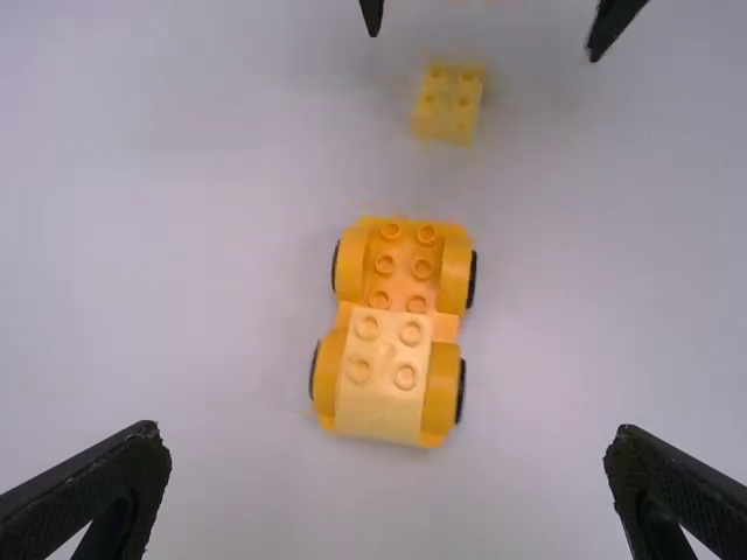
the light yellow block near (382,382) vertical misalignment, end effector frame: 3 centimeters down.
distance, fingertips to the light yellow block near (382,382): 7 centimeters.
